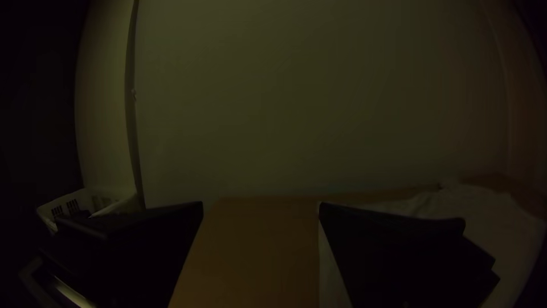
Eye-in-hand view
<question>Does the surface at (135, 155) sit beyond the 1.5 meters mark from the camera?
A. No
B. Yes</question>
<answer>A. No</answer>
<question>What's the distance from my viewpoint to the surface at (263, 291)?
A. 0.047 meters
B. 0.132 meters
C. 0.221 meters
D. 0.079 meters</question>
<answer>C. 0.221 meters</answer>
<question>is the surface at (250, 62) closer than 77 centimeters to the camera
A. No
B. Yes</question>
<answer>B. Yes</answer>
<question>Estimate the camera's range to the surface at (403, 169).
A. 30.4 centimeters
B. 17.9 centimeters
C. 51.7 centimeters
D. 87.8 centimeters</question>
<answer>C. 51.7 centimeters</answer>
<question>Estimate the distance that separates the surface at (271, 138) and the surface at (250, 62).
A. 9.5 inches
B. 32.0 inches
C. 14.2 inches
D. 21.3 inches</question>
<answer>A. 9.5 inches</answer>
